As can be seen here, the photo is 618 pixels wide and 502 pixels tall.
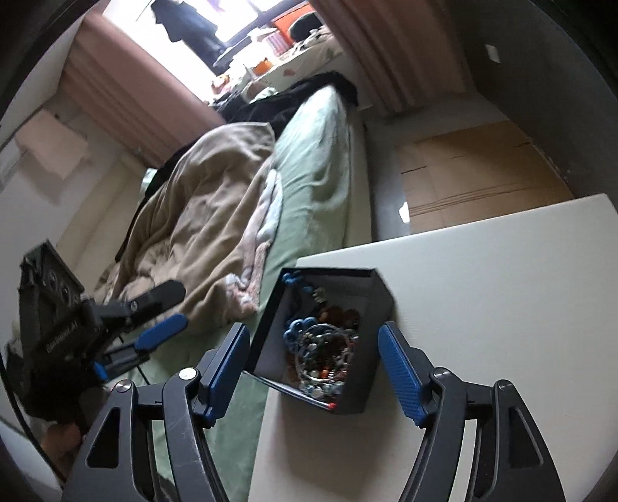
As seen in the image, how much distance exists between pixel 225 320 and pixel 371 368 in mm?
240

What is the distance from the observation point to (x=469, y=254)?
0.193 m

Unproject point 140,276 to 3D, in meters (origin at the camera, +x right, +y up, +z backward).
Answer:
(-0.539, -0.034, -0.604)

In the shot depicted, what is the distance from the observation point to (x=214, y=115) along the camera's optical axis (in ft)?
4.501

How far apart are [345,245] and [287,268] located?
0.313 metres

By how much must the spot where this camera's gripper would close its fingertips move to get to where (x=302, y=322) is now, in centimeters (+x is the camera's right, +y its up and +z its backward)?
(-1.0, -1.4, -8.1)

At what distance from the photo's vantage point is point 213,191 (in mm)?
491

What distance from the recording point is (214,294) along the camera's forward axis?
33.9cm

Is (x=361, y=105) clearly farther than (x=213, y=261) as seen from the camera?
Yes

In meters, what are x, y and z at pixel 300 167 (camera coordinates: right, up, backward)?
(-0.026, 0.223, -0.507)

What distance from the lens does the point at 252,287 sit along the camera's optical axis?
0.347 metres

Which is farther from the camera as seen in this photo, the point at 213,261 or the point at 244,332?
the point at 213,261

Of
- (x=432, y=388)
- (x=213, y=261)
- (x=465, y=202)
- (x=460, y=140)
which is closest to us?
(x=432, y=388)

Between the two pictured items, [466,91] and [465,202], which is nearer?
[465,202]

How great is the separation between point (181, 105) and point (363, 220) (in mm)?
1585

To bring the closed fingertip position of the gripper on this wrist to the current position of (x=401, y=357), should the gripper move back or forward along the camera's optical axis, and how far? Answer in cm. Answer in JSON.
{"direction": "back", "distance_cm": 4.4}

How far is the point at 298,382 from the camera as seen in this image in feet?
0.679

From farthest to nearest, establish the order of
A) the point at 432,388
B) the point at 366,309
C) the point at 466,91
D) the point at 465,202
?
the point at 466,91, the point at 465,202, the point at 366,309, the point at 432,388

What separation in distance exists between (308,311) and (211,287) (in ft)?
0.627

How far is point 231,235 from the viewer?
1.352 ft

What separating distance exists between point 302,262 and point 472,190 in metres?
0.749

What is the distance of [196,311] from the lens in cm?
32.9

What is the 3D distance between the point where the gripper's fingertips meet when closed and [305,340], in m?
0.083

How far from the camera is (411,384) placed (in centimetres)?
7.3

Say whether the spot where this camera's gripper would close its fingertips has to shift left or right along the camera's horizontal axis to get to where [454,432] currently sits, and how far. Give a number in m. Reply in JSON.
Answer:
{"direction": "right", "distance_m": 0.039}

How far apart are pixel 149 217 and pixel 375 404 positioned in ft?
2.637

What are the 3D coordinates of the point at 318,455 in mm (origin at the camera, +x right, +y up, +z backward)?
(6, -176, -170)
